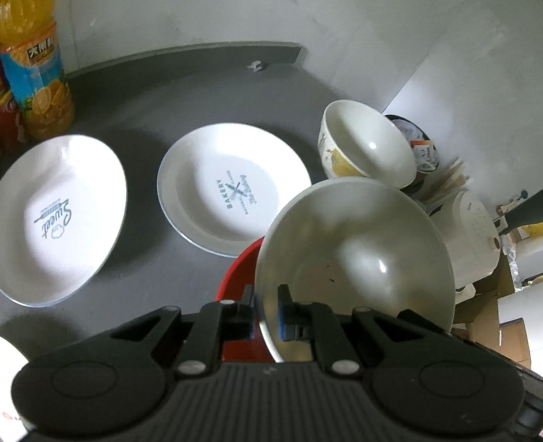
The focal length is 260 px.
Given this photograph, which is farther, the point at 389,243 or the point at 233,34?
the point at 233,34

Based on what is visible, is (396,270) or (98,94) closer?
(396,270)

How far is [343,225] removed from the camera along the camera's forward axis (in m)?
0.205

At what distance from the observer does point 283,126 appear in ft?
1.268

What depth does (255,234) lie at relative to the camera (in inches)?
11.27

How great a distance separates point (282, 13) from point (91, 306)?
525 mm

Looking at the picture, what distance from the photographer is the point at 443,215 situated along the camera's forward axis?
1.639ft

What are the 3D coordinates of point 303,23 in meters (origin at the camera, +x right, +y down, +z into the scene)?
(0.063, -0.386, 0.407)

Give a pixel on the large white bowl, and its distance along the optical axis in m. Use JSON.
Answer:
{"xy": [356, 253], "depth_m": 0.216}

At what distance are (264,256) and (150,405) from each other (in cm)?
10.7

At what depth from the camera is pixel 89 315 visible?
0.203m

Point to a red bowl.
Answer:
[242, 278]

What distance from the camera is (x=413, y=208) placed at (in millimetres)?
184

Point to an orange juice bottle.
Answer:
(32, 70)

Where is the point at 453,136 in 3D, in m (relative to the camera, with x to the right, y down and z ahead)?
(0.613, -0.288, 0.705)

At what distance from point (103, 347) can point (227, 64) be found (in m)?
0.479

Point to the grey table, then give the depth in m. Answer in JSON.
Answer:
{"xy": [187, 95], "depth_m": 0.363}

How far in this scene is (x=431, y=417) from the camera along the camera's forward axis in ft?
0.117

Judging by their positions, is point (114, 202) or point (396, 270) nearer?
point (396, 270)

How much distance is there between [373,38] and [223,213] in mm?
588

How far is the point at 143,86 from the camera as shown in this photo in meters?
0.348
